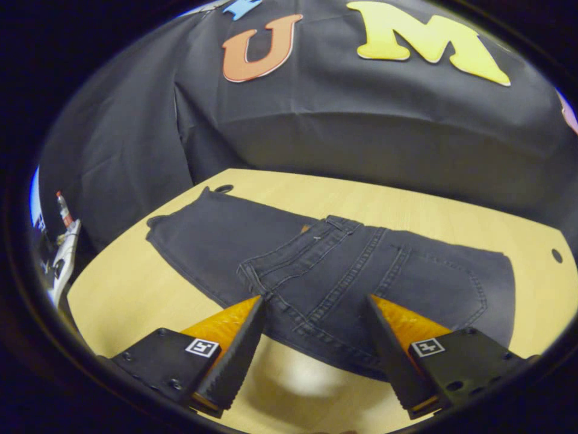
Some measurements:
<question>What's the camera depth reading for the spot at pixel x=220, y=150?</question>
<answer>71.0 centimetres</answer>
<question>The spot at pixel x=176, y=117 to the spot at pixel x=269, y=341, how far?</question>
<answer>93.8 centimetres</answer>
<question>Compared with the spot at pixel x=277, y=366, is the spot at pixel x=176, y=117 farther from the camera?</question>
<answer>yes</answer>
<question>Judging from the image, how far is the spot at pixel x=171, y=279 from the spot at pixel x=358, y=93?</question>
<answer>56.2 centimetres</answer>
